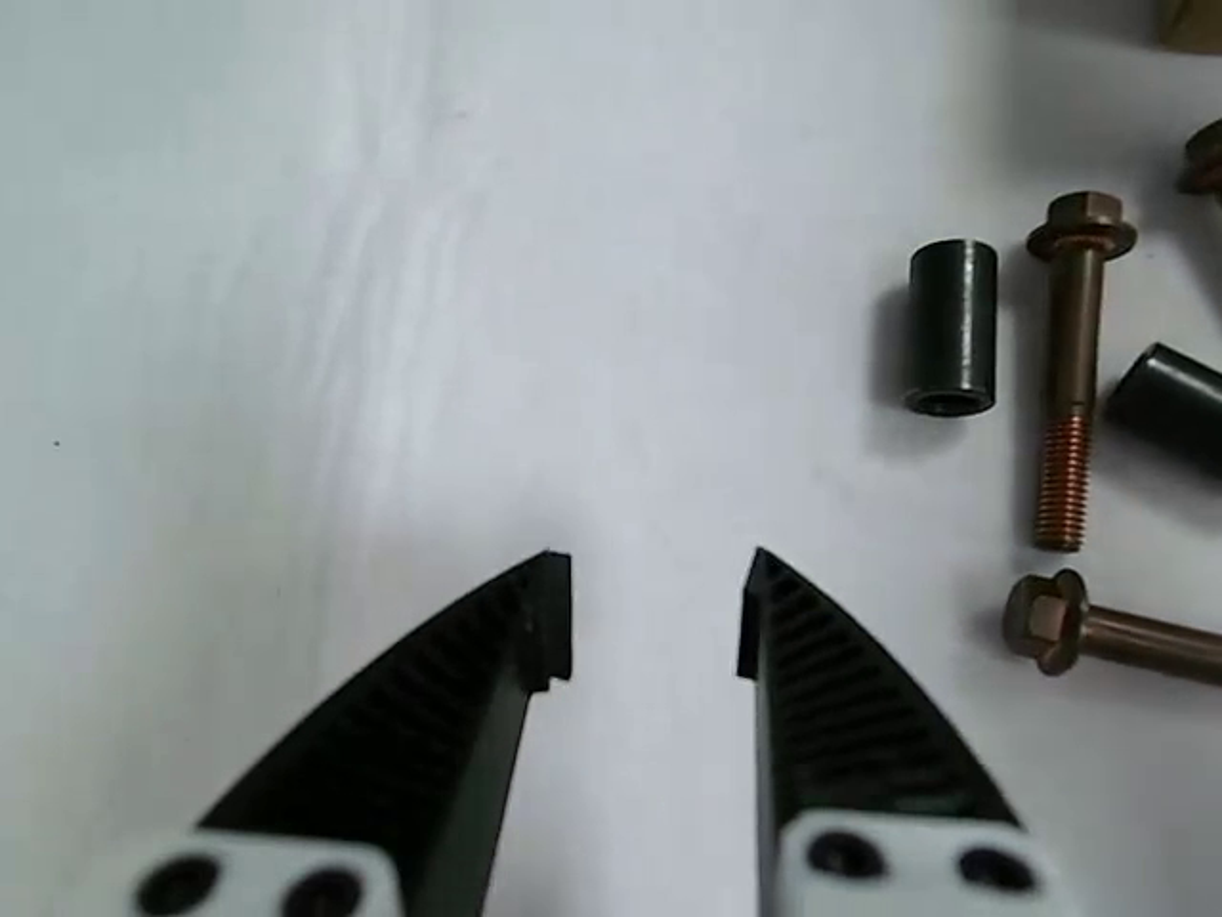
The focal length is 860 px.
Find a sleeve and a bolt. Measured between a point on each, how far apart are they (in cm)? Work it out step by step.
Sleeve: pixel (951, 325), depth ≈ 17.5 cm
Bolt: pixel (1070, 363), depth ≈ 17.6 cm
Difference across the image ≈ 2.5 cm
Depth difference = 17.6 - 17.5 = 0.1 cm
Total distance = sqrt(difference across the image^2 + depth difference^2) = sqrt(2.5^2 + 0.1^2) = 2.5 cm
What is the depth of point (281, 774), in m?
0.088
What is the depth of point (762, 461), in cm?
19.6
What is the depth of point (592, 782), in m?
0.182
